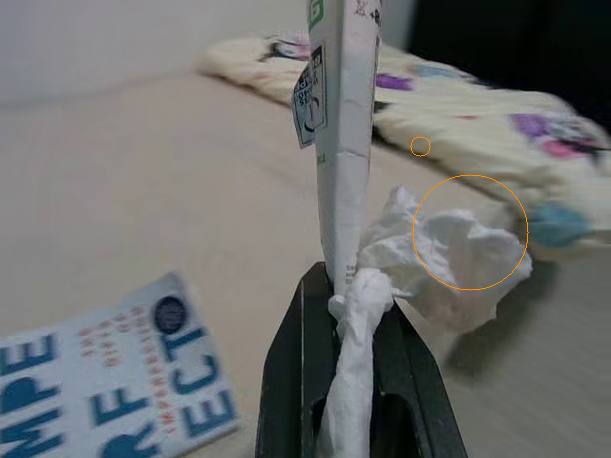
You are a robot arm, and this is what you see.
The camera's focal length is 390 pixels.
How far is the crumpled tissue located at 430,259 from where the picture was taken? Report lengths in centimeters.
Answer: 8.7
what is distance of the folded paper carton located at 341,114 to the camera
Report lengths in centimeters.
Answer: 8.6
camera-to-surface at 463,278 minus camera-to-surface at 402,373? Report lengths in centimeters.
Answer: 2.1
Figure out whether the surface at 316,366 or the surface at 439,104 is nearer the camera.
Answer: surface at 316,366
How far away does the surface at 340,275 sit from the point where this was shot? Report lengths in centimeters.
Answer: 8.4
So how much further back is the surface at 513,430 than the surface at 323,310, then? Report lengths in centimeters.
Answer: 76.5
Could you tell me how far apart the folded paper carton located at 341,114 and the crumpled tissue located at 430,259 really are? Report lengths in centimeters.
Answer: 3.8
